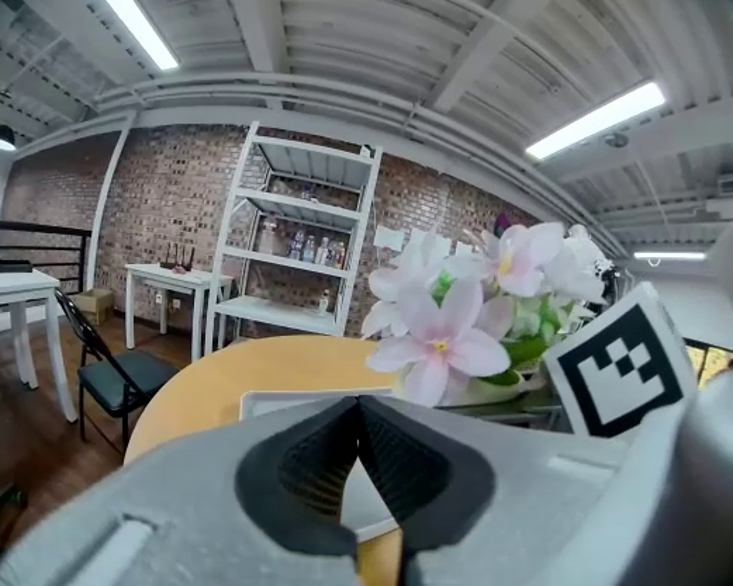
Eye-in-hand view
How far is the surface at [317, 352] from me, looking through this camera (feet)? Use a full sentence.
Looking through the camera, the surface at [317, 352] is about 2.1 feet away.
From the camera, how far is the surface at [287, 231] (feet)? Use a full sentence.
The surface at [287, 231] has a depth from the camera of 6.4 feet.
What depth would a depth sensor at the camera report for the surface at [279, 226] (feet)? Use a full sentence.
In camera coordinates, the surface at [279, 226] has a depth of 6.4 feet.
